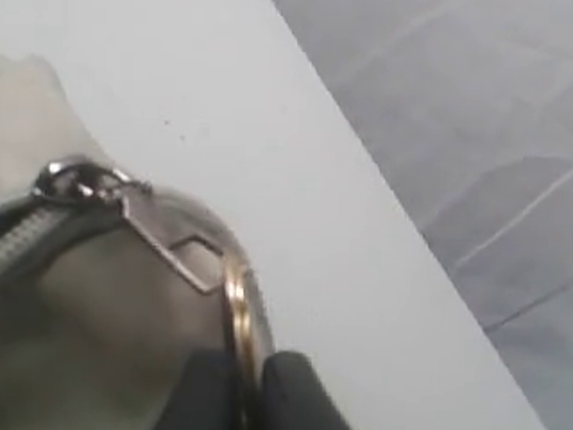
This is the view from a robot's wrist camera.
For this image, determine the depth of the spot at pixel (x=484, y=167). (in millimetres) Return JSON. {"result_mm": 600}
For this image, determine the depth of the spot at pixel (x=514, y=386). (in millimetres) Return JSON. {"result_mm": 508}
For this image, determine the depth of the spot at pixel (x=221, y=128). (in millimetres) Return JSON. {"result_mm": 498}
For this image, determine the depth of the spot at pixel (x=405, y=160). (in millimetres) Return JSON. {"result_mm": 648}
